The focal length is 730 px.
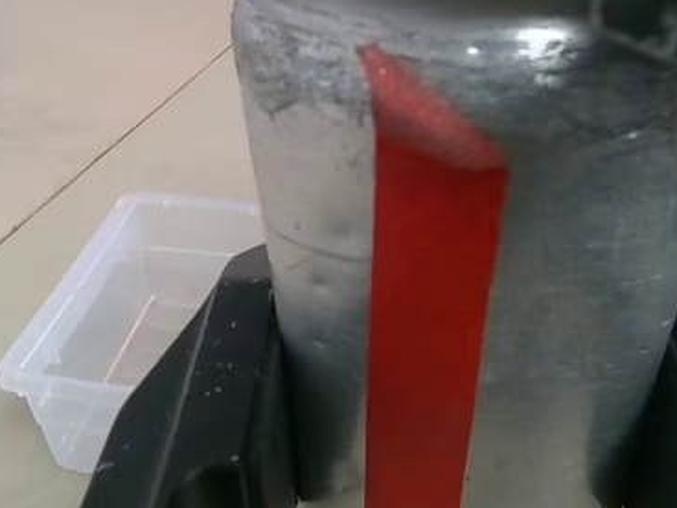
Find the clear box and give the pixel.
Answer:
(124, 326)

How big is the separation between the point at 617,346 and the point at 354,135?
0.030m

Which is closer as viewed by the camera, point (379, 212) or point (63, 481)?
point (379, 212)

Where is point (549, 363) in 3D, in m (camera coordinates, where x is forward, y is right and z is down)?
(0.061, 0.018, 0.009)

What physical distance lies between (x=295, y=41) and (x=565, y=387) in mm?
38

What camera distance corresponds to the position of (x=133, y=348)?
0.868ft

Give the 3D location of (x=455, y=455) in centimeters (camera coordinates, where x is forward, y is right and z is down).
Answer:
(6.7, 1.1, 1.9)

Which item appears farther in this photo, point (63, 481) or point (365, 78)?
point (63, 481)

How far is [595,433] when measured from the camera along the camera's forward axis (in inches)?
2.70

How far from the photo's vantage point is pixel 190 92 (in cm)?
46.0

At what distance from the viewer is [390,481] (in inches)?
2.72

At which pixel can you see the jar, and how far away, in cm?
[591,269], 5.6 cm

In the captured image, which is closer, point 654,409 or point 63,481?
point 654,409

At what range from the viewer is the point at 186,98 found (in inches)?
17.82

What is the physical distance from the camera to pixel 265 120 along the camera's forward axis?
2.40 inches

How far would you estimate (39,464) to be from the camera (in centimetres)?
23.0

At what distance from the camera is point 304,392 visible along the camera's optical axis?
2.90 inches

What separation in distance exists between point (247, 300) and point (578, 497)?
0.131 feet

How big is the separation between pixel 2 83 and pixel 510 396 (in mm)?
486
